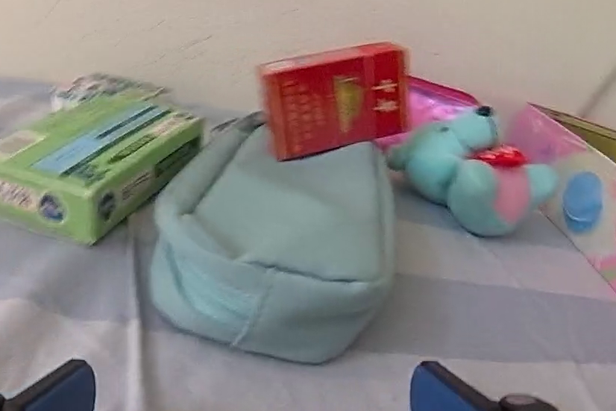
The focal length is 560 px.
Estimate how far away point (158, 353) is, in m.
0.196
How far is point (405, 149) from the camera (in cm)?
36.2
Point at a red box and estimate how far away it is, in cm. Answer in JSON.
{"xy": [344, 96], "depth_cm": 31.6}
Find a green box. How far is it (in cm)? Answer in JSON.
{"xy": [71, 174], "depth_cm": 23.8}
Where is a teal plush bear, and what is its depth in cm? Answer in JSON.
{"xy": [456, 163], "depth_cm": 32.1}
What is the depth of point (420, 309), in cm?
25.2
